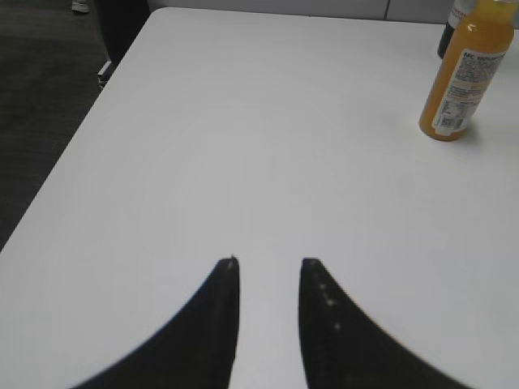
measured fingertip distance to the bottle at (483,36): 379 mm
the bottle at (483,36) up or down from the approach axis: up
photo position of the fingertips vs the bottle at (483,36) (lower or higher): lower
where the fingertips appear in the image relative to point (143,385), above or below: above
